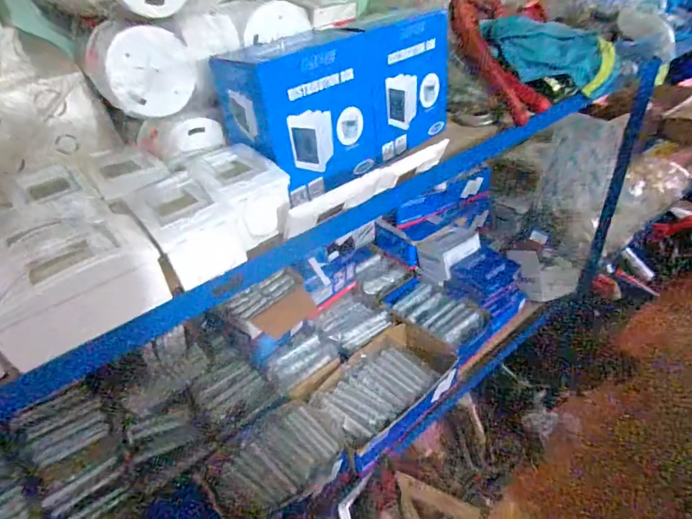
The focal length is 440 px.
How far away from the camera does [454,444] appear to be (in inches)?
51.97

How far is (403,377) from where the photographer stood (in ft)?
2.879

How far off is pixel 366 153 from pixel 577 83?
402 millimetres

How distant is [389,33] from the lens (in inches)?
20.32

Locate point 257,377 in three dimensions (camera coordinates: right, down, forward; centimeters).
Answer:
(-18.1, 24.1, 89.6)

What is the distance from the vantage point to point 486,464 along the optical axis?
1.295 m

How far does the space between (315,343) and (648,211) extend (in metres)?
1.037

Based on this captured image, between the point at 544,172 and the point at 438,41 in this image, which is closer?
the point at 438,41

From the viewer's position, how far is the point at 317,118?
486 millimetres

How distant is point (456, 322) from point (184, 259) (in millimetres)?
712

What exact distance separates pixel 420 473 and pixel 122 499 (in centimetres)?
85.1

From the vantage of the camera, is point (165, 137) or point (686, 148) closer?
point (165, 137)

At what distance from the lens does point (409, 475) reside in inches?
49.51

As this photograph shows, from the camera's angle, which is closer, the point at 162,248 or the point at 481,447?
the point at 162,248

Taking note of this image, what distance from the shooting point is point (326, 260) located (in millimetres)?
947

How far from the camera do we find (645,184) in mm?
1337

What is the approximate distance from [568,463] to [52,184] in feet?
4.821

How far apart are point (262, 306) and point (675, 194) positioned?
4.238ft

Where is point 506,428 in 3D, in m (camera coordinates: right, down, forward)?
(0.522, 0.549, 1.421)

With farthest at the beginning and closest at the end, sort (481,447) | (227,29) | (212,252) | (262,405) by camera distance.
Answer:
(481,447) → (262,405) → (227,29) → (212,252)

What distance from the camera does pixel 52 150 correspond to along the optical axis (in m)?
0.537

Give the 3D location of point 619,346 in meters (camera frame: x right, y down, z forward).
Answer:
(0.959, 0.304, 1.532)

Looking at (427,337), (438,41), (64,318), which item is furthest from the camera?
(427,337)
